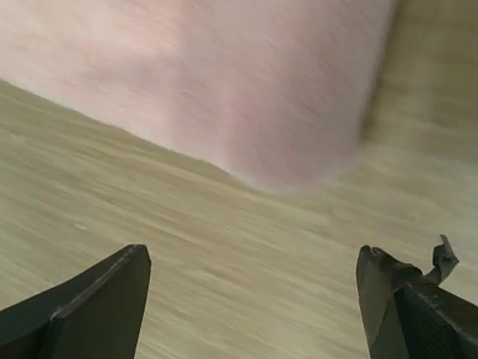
For alignment with the pink towel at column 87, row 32, what lateral step should the arm take?
Left 7.7 cm.
What's the depth of the pink towel in this frame?
~22.1 cm.
